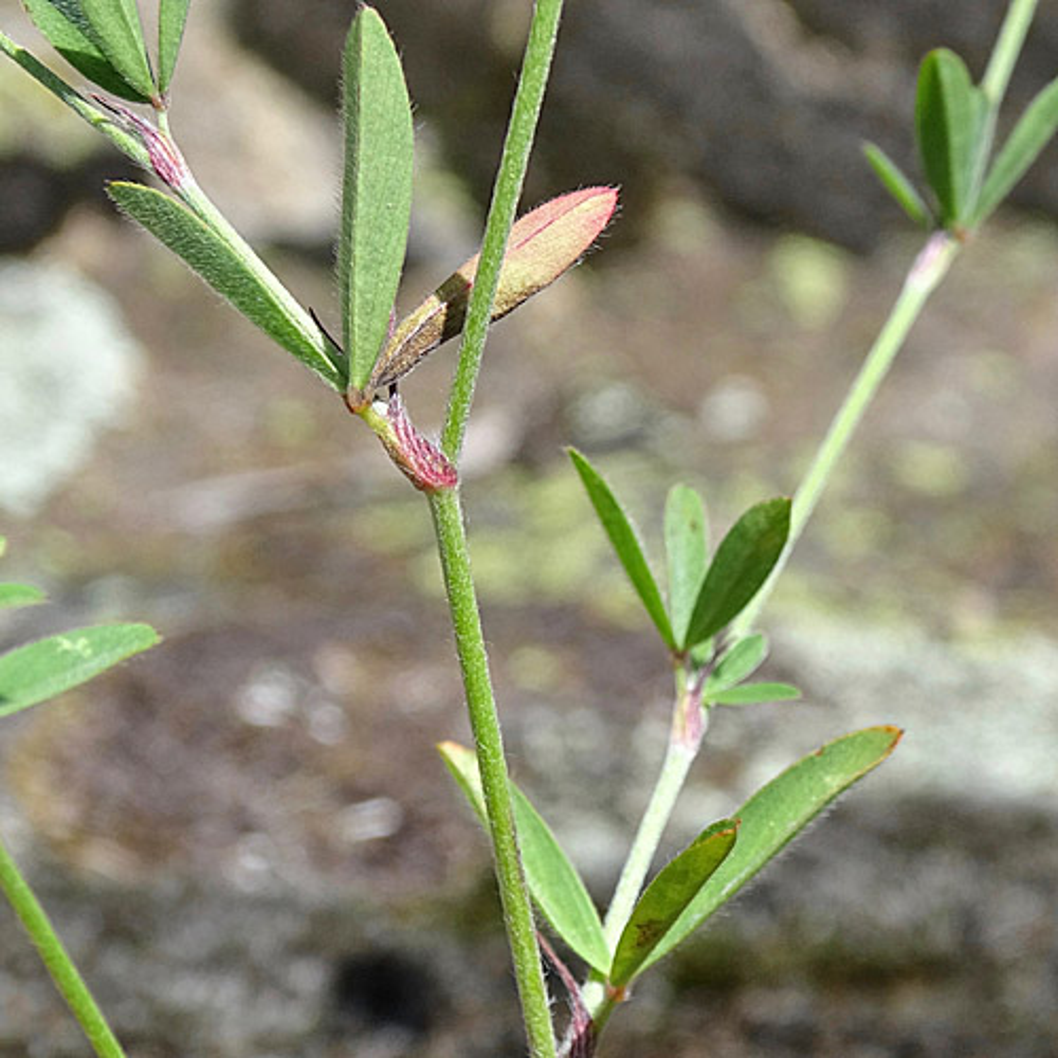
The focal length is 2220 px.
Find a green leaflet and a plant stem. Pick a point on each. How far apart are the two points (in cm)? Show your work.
Green leaflet: pixel (781, 819), depth: about 8.7 cm
Plant stem: pixel (858, 403), depth: about 9.9 cm
Gap in the image plane: about 1.8 cm
Depth gap = 9.9 - 8.7 = 1.2 cm
Straight-line distance = sqrt(gap in the image plane^2 + depth gap^2) = sqrt(1.8^2 + 1.2^2) = 2.2 cm
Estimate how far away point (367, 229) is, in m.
0.075
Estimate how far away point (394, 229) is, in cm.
7.6
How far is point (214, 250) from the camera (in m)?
0.074
